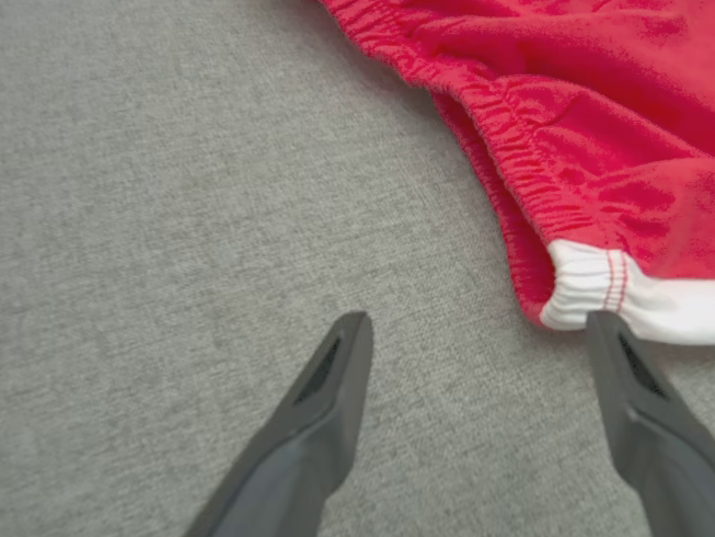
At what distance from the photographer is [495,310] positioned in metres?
0.14

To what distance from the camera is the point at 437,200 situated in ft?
0.52

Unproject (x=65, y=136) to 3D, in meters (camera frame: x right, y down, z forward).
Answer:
(-0.081, -0.037, 0.171)

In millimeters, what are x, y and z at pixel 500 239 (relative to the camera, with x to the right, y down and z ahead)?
(40, -8, 151)

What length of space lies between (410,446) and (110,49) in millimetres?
163

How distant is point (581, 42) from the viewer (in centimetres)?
15.2

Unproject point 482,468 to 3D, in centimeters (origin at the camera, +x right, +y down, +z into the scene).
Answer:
(2.7, 4.5, 11.9)

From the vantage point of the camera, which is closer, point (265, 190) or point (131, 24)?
point (265, 190)

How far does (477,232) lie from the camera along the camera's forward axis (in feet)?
0.50

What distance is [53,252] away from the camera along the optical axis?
14.8cm

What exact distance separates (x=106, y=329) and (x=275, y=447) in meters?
0.07

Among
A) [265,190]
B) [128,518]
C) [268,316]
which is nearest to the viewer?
[128,518]

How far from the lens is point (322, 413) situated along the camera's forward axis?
0.268 feet

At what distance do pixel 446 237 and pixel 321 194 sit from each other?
0.04 metres

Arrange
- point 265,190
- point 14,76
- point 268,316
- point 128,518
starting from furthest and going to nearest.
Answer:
point 14,76, point 265,190, point 268,316, point 128,518

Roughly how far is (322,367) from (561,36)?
12.5 centimetres

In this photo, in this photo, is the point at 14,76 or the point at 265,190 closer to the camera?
the point at 265,190

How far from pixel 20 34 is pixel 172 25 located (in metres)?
0.05

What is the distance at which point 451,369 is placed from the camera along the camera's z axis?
0.428 ft

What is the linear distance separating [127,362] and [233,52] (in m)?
0.12

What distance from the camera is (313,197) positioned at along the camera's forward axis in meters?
0.16

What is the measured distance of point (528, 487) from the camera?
117mm

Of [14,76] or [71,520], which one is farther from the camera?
[14,76]
